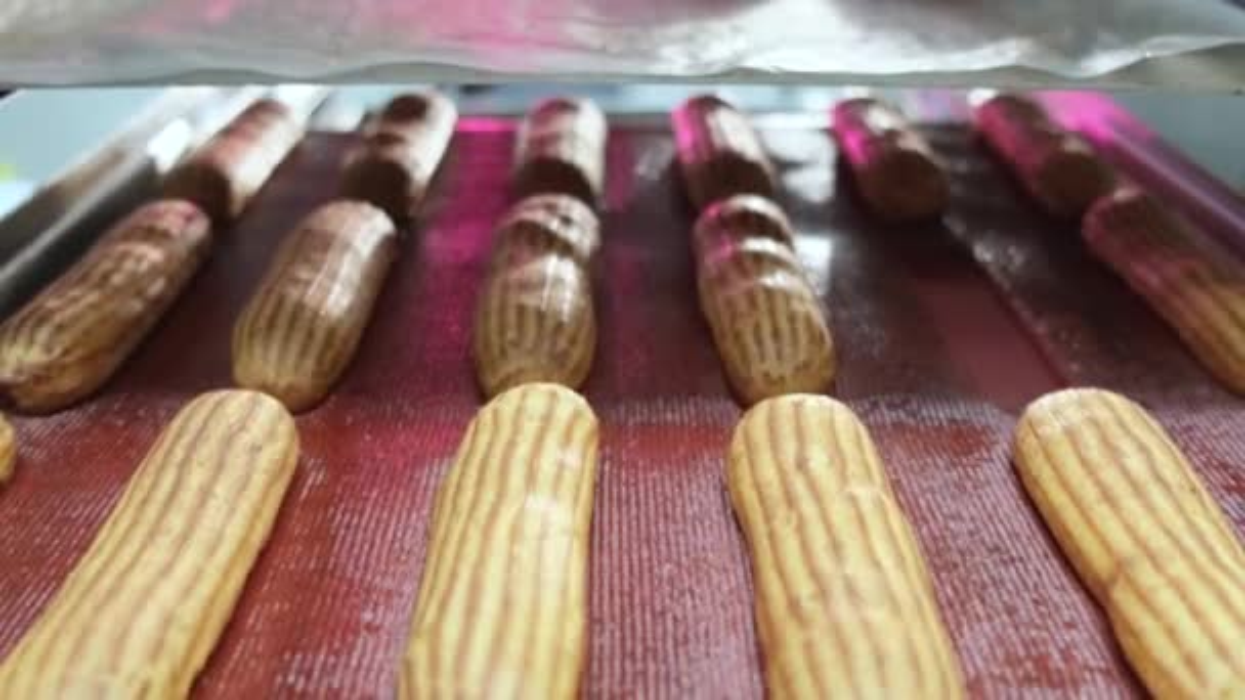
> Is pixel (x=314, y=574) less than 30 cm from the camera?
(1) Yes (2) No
(2)
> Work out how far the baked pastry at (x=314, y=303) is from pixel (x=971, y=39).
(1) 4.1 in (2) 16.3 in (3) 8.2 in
(3)
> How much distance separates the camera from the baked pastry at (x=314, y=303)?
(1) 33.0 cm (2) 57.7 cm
(2)
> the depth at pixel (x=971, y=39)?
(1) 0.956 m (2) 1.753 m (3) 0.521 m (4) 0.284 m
(3)
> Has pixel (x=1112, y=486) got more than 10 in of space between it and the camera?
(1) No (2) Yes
(2)
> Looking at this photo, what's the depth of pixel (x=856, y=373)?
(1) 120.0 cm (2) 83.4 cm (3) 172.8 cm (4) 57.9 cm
(4)
